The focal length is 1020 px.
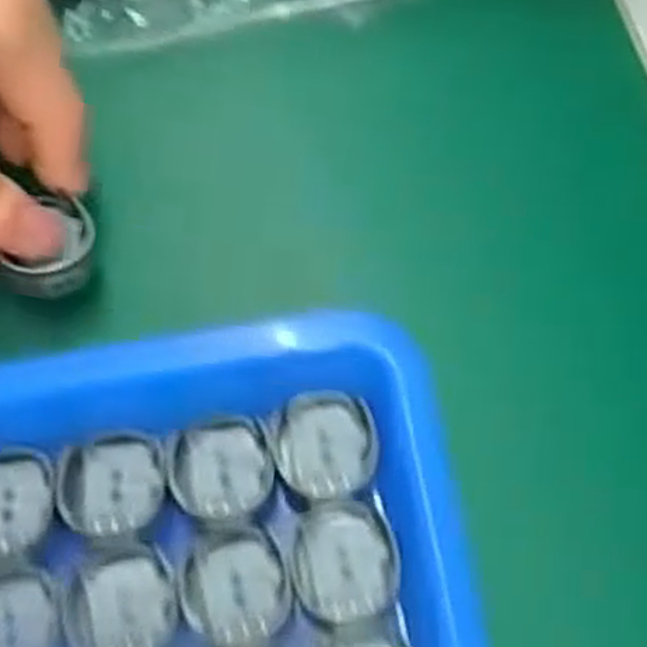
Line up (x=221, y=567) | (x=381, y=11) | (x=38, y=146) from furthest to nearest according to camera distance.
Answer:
(x=381, y=11), (x=38, y=146), (x=221, y=567)

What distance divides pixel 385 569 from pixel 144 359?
3.06 inches

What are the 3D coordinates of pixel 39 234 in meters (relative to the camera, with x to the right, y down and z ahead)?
(-0.073, -0.023, 0.275)

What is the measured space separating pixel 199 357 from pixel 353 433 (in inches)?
1.69

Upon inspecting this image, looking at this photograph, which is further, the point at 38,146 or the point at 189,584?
the point at 38,146

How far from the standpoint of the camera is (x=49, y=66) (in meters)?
0.269

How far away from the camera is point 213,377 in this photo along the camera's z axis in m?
0.258

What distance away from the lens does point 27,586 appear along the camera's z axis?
24.9 cm

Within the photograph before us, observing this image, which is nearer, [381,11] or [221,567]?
[221,567]

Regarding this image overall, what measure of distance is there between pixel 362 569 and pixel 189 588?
0.134 feet

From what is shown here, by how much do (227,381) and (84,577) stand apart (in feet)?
0.184

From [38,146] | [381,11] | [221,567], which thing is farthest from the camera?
[381,11]

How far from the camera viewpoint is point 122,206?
0.374 m

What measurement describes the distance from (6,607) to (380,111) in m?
0.195

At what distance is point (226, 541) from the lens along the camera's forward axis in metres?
0.252

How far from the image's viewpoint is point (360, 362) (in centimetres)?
25.4

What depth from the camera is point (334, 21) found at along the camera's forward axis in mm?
323

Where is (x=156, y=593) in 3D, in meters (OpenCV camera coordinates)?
(-0.039, 0.063, 0.247)

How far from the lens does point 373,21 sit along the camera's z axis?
326 mm

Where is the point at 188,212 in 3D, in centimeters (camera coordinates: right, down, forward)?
(-4.8, -4.0, 37.5)

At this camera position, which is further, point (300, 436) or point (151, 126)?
point (151, 126)

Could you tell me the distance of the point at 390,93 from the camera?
0.343m
